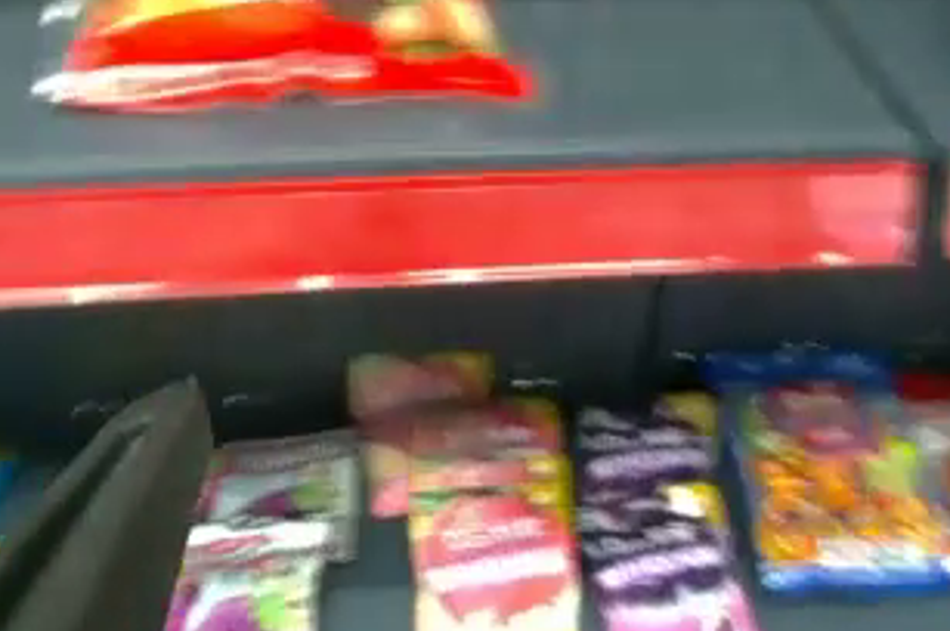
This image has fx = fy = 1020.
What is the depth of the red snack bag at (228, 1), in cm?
39.2
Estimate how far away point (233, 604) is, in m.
0.689
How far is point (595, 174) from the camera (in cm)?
38.1
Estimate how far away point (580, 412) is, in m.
0.853
